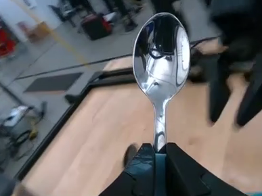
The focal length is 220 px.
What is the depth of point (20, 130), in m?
2.971
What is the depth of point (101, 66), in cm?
330.3
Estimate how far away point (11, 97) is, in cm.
327.1
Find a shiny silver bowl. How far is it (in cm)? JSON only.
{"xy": [162, 44], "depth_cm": 11.4}
